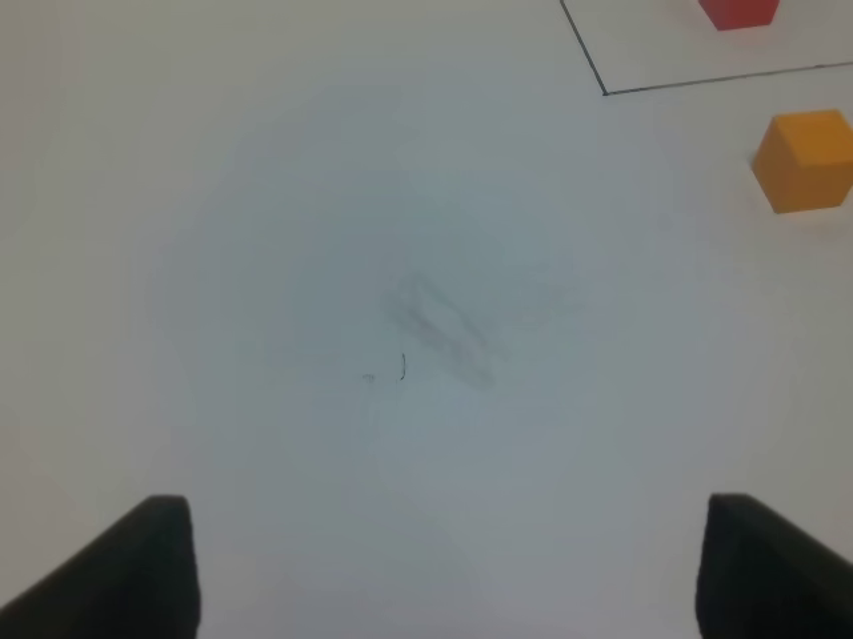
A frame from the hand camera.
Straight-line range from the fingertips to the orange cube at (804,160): 39.3 centimetres.
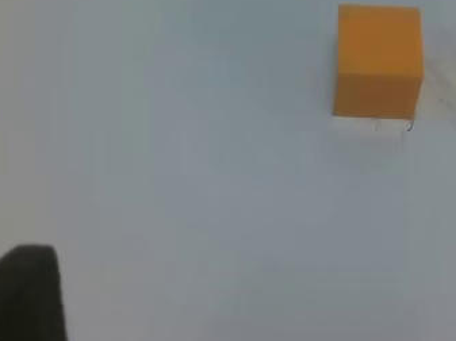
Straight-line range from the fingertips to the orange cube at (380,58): 25.4 centimetres.
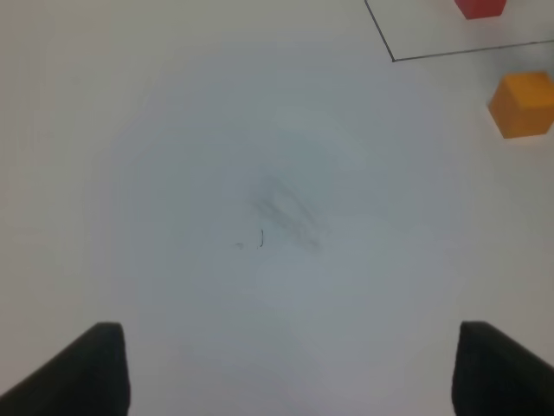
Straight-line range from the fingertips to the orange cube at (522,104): 39.3 centimetres.
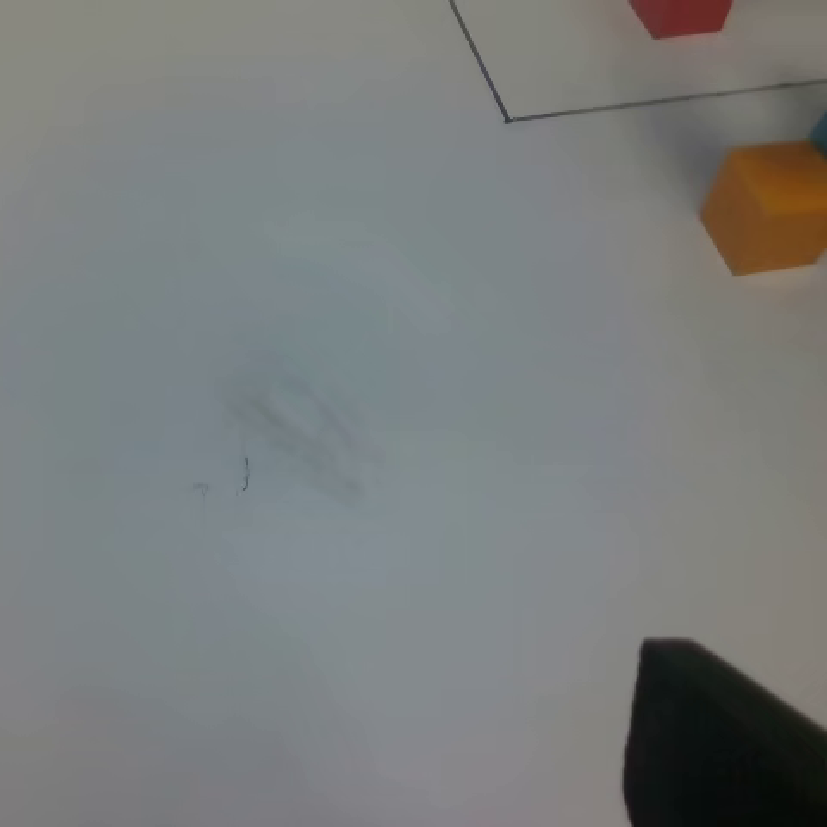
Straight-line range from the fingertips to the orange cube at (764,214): 39.2 centimetres.
